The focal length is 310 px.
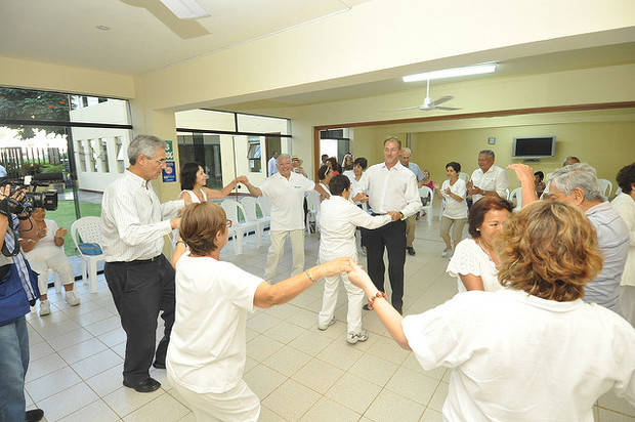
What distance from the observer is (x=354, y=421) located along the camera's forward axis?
2076 mm

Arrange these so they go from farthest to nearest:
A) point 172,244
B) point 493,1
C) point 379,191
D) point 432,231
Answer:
1. point 432,231
2. point 172,244
3. point 379,191
4. point 493,1

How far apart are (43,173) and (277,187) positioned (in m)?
3.24

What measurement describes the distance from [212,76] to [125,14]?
1.23 meters

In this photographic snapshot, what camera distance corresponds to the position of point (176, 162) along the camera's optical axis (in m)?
5.08

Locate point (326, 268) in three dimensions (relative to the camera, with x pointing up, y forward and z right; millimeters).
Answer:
(-236, 1279, 35)

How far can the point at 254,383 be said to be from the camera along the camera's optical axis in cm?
246

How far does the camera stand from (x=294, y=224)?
13.8 feet

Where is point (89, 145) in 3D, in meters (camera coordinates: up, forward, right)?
(1.00, 4.82, -3.50)

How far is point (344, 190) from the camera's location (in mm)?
2910

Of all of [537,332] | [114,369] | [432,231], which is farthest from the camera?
[432,231]

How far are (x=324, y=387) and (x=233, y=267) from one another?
1.58 meters

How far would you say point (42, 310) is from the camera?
3.58 meters

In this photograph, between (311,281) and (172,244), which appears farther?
(172,244)

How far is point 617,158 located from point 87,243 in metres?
13.5

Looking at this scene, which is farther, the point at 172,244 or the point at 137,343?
the point at 172,244

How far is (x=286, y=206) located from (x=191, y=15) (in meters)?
2.44

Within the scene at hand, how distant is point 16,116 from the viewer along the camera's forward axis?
12.9 ft

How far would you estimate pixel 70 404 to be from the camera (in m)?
2.28

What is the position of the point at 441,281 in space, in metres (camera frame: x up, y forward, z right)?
(-0.97, 4.35, 1.72)

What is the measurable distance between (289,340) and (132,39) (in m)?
3.51

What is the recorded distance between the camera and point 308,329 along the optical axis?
127 inches

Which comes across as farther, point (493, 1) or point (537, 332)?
point (493, 1)
